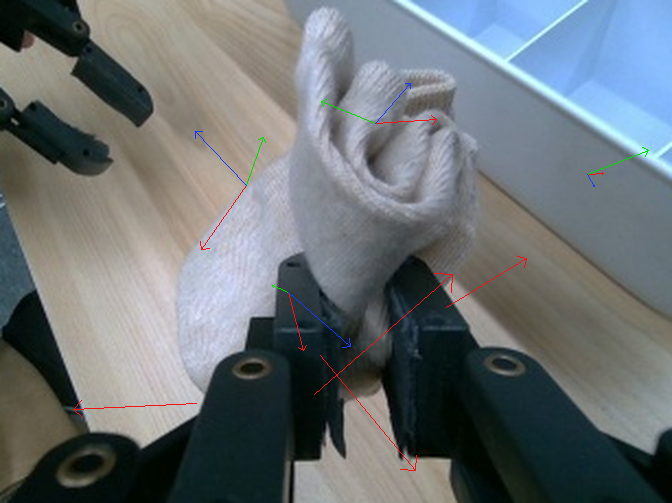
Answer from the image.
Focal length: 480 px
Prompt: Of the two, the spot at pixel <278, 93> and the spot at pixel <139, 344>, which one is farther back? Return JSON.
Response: {"estimate": "spot at pixel <278, 93>"}

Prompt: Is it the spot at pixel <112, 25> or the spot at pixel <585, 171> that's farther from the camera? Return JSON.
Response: {"estimate": "spot at pixel <112, 25>"}

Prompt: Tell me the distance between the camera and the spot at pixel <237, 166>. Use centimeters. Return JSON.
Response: {"estimate_cm": 26.4}

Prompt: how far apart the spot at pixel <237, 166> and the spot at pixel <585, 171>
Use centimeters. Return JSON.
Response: {"estimate_cm": 17.4}

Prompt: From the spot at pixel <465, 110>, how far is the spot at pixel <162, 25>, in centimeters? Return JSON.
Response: {"estimate_cm": 25.1}

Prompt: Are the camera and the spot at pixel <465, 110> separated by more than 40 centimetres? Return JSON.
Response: {"estimate": false}

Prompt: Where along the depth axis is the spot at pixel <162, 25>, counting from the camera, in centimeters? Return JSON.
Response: {"estimate_cm": 33.6}

